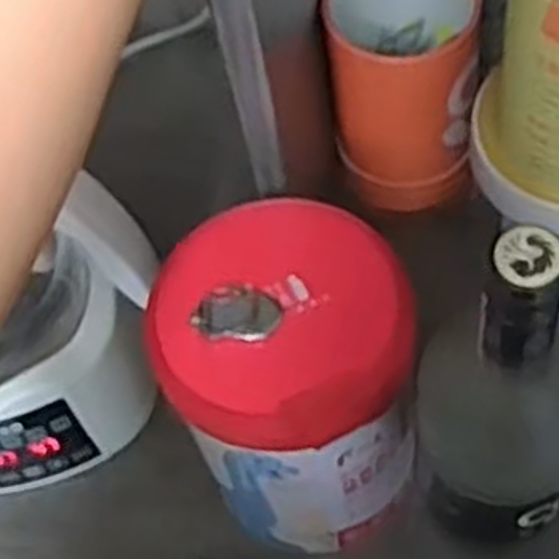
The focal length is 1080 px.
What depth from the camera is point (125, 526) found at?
0.680 meters

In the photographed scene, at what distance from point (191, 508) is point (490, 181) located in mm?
272

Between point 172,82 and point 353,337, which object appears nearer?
point 353,337

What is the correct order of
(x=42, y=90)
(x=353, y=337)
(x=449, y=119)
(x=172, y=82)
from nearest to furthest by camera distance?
1. (x=42, y=90)
2. (x=353, y=337)
3. (x=449, y=119)
4. (x=172, y=82)

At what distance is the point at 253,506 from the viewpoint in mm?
618

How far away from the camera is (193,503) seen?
673mm

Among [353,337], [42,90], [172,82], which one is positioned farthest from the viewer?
[172,82]

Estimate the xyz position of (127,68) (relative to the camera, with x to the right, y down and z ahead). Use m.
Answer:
(-0.112, -0.156, 0.839)

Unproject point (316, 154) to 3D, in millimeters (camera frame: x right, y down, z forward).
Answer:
(25, -84, 743)

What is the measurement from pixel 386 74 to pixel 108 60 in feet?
1.309

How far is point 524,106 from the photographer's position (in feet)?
1.871

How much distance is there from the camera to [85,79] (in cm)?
30.9

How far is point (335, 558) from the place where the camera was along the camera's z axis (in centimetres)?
64.4

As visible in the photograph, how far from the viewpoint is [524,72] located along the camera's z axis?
55.8 centimetres

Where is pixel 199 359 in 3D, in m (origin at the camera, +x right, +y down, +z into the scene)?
(-0.037, 0.038, 0.511)

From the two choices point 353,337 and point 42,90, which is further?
point 353,337

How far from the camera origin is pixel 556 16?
0.504 meters

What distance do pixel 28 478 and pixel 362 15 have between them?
1.187 ft

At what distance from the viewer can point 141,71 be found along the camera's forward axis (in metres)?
0.843

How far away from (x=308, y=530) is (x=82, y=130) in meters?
0.358

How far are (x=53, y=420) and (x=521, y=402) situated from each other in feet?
1.028

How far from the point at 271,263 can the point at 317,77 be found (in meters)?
0.210
